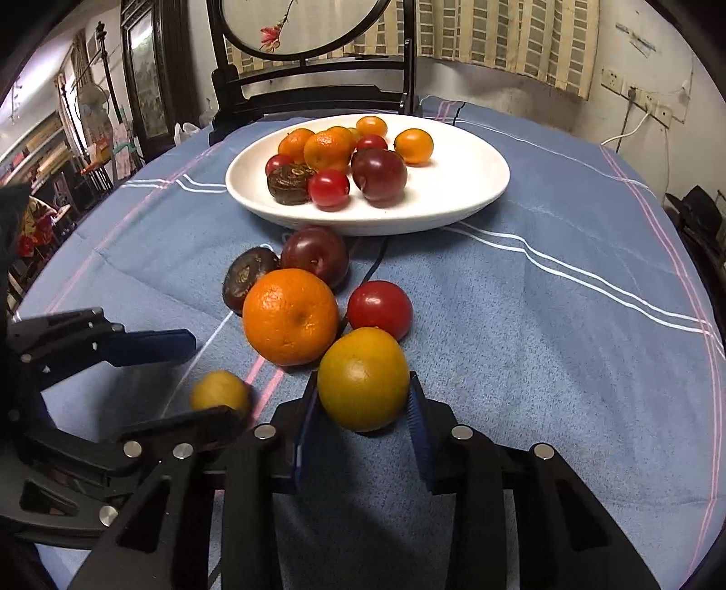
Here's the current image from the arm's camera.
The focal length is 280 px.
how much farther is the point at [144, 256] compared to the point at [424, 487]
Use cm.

10.3

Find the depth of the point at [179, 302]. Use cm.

16.5

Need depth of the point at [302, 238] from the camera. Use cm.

14.5

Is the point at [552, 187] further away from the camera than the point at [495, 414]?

Yep

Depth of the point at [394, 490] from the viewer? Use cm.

9.8

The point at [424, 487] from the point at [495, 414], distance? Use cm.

4.7

